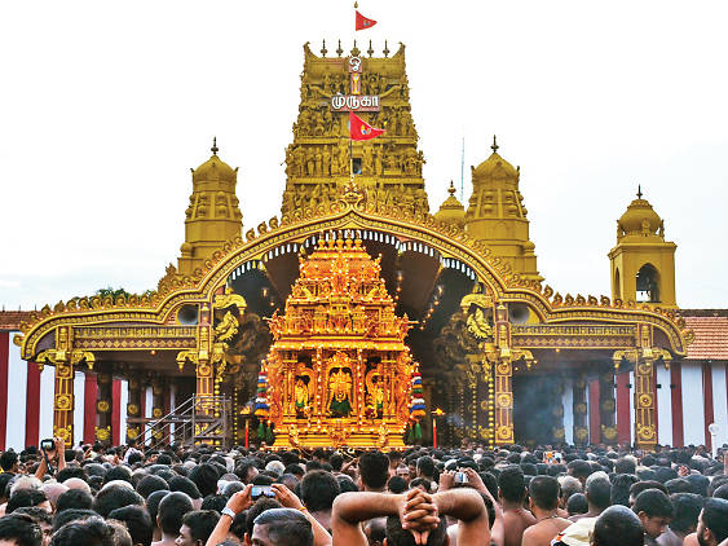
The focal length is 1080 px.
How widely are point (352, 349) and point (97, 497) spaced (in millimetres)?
18839

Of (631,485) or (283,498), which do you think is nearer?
(283,498)

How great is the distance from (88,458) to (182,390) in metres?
20.3

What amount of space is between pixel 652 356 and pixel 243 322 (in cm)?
1073

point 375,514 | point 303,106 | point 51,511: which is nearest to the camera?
point 375,514

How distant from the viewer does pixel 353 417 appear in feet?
85.8

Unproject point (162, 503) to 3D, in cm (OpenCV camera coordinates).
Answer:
(-125, 143, 668)

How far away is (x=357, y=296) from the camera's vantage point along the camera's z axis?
26.3 metres

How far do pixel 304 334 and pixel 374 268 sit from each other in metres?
2.44

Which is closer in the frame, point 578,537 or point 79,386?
point 578,537

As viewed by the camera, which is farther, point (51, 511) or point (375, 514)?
point (51, 511)

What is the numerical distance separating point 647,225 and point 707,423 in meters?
9.36

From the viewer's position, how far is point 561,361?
3034 cm

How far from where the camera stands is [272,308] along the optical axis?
3142cm

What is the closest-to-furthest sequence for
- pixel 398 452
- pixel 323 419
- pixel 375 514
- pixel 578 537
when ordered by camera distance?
pixel 375 514 < pixel 578 537 < pixel 398 452 < pixel 323 419

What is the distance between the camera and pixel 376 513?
4.76 meters

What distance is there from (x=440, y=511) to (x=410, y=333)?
95.9ft

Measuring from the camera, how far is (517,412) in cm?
3321

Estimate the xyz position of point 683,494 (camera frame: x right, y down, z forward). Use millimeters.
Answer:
(2221, 1543, 7593)

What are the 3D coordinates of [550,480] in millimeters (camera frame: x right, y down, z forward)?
(1317, 1469, 7701)

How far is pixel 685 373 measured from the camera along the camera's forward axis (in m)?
31.6

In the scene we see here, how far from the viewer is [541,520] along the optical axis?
7778 millimetres

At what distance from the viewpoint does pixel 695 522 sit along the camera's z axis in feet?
24.6
